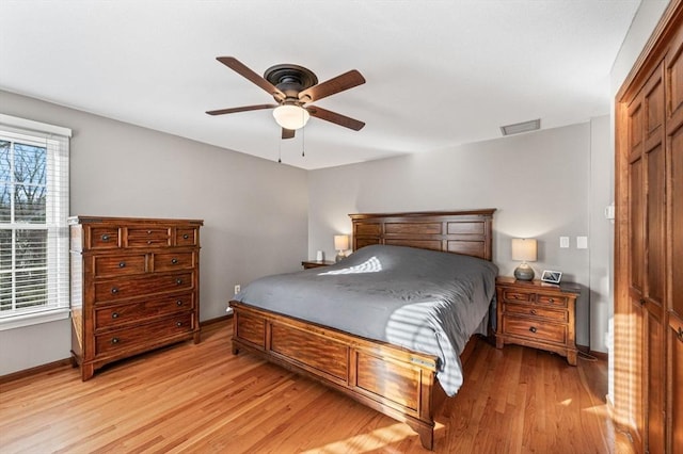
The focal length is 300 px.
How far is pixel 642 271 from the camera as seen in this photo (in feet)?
5.09

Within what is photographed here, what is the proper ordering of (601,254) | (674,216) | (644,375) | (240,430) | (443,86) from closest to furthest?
(674,216), (644,375), (240,430), (443,86), (601,254)

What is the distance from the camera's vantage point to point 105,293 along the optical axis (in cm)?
263

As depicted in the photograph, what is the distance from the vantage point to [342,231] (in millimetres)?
5121

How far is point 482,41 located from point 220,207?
3544mm

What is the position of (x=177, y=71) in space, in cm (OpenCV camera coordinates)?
(-119, -113, 215)

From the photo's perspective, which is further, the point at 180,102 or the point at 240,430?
the point at 180,102

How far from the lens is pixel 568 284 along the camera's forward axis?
312 cm

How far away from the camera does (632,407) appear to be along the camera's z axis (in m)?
1.72

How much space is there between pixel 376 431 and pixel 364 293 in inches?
35.7

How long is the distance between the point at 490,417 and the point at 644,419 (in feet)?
2.65

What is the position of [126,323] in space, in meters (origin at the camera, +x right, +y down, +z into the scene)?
(-2.02, 0.91, 2.77)

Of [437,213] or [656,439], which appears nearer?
[656,439]

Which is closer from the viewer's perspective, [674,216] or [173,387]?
[674,216]

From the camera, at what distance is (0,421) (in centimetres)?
201

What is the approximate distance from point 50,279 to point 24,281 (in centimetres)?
17

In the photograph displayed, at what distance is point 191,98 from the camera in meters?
2.60

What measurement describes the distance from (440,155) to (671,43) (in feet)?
9.41

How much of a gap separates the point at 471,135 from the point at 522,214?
1.11 metres

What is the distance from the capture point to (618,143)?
1.90 metres

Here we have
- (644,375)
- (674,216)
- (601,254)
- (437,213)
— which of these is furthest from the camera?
(437,213)

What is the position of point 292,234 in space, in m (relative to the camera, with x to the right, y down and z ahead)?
(-0.87, 0.14, 5.27)

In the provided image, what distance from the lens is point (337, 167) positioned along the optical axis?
5.15 meters
